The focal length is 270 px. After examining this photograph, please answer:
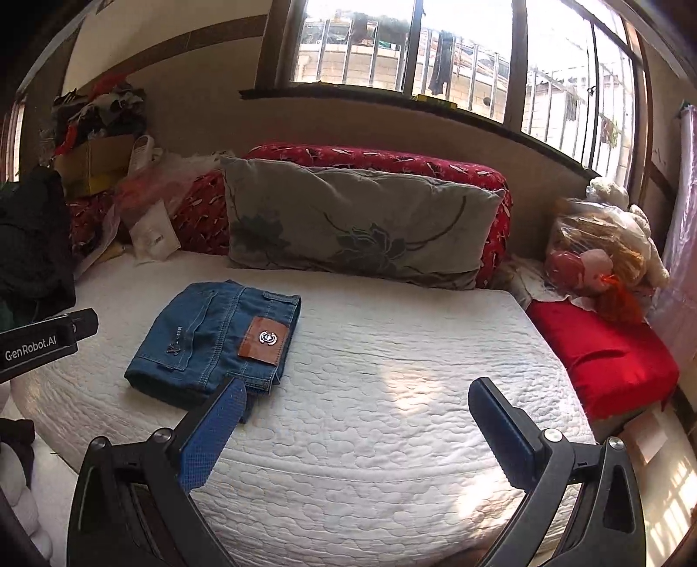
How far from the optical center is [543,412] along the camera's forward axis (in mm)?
329

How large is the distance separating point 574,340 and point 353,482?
0.664m

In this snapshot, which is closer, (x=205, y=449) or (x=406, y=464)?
(x=205, y=449)

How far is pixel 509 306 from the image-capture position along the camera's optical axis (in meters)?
0.608

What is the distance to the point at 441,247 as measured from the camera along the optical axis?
0.586 meters

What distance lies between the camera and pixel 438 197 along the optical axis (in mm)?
543

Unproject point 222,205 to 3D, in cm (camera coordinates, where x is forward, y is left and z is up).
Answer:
(64.9, 36.8, 26.0)

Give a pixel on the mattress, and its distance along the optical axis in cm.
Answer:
(414, 393), 36.4 cm

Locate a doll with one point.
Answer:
[601,262]

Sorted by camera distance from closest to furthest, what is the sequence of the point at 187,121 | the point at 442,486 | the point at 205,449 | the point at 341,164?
the point at 205,449 < the point at 442,486 < the point at 341,164 < the point at 187,121

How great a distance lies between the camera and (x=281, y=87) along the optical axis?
676 mm

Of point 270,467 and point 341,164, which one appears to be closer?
point 270,467

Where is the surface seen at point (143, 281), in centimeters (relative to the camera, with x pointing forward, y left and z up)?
(50.2, 51.5, 4.4)

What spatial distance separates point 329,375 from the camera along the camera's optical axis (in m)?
0.374

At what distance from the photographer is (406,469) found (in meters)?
0.266

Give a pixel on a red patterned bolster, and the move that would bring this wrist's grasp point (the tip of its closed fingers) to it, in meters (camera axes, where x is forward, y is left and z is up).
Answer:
(392,159), offset (0.478, -0.094, 0.387)

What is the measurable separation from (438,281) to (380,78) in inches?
31.58

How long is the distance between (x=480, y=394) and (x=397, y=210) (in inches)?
20.41

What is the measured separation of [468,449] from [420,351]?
190mm

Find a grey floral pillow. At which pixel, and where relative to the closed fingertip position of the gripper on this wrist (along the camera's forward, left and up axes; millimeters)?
(357, 227), offset (442, -5, 193)

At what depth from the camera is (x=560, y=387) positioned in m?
0.378
